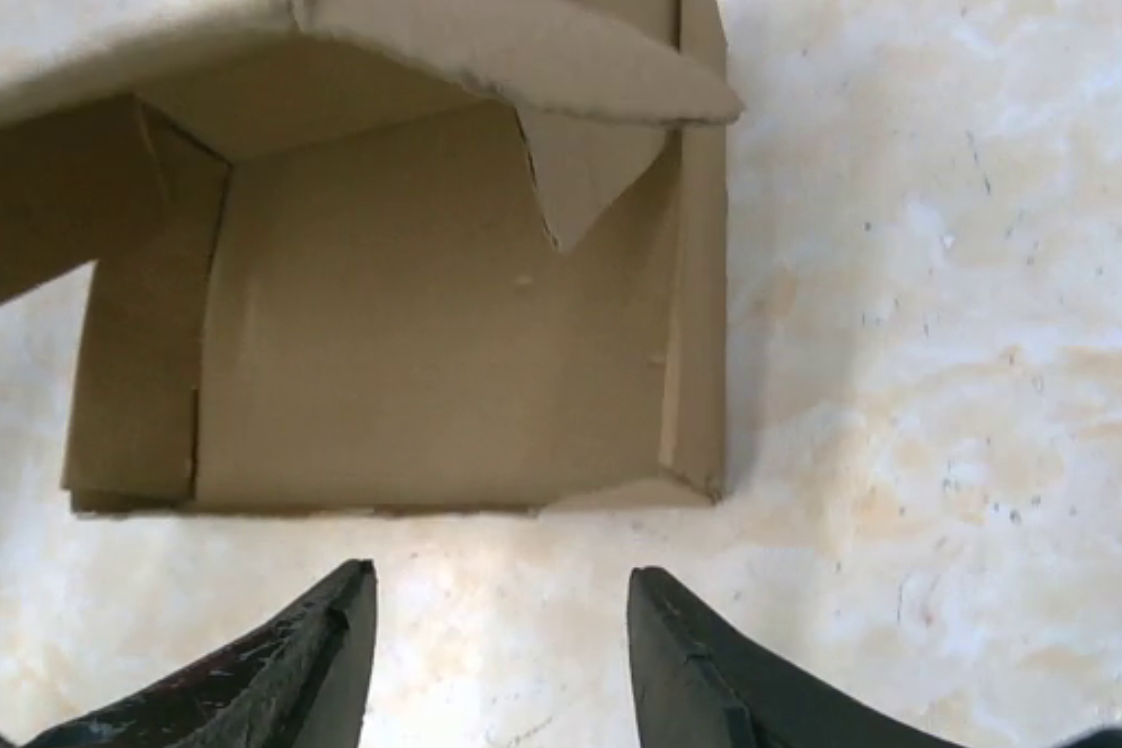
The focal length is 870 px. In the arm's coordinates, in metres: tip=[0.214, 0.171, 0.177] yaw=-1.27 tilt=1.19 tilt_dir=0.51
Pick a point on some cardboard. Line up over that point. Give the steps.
Cardboard: at (399, 216)
Going straight down, the gripper lands at: (713, 651)
Offset right in the picture ~ -0.122 m
Offset up in the picture ~ 0.187 m
Picture right, in the arm's axes = (cos(yaw), sin(yaw)) = (cos(-1.27), sin(-1.27)) = (0.296, -0.955)
Picture up, in the arm's axes = (-sin(yaw), cos(yaw)) = (0.955, 0.296)
Move = offset right * picture right + offset up * picture up = -0.122 * (0.296, -0.955) + 0.187 * (0.955, 0.296) = (0.142, 0.172) m
New position = tip + move = (0.214, 0.171) + (0.142, 0.172) = (0.356, 0.343) m
Length of the move = sqrt(0.142**2 + 0.172**2) = 0.223 m
Lined up to begin with (within 0.02 m)? 0.223 >= 0.02, so no
